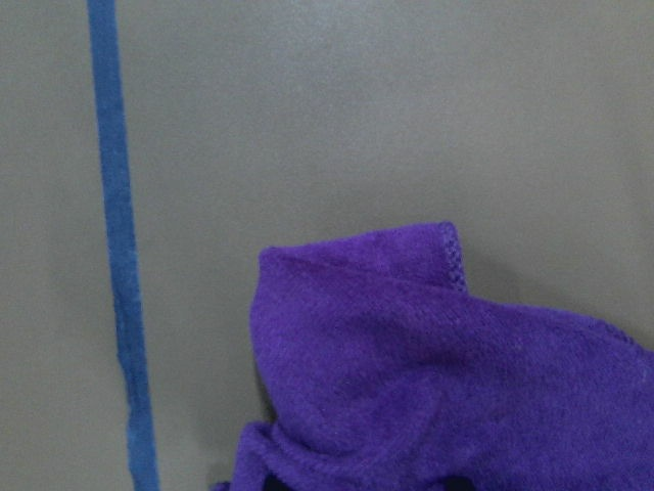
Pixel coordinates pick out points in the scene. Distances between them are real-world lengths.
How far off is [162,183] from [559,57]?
0.153 meters

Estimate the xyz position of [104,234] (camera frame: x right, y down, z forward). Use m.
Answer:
(-0.080, -0.003, 0.168)

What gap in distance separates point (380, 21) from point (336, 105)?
0.116 ft

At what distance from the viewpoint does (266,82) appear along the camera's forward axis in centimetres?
17.2

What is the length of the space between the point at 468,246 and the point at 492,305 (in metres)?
0.033

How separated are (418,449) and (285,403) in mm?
43

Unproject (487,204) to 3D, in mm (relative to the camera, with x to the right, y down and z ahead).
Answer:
(59, -15, 173)

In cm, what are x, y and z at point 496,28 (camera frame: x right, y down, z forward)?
(6.3, -8.0, 17.6)

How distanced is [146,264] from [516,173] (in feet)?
0.454

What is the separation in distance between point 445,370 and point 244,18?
141 millimetres

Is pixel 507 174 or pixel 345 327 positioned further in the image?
pixel 507 174

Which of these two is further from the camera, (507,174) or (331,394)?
(507,174)

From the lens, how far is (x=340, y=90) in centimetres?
17.3

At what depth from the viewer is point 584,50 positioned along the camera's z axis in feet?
0.579

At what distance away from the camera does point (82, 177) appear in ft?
0.553

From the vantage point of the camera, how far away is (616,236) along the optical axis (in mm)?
174

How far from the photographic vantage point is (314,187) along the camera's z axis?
0.171m

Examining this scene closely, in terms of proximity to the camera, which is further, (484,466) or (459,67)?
(459,67)

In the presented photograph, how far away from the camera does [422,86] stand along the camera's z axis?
174 mm

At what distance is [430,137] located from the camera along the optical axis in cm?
17.3

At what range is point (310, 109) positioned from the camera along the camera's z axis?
172mm
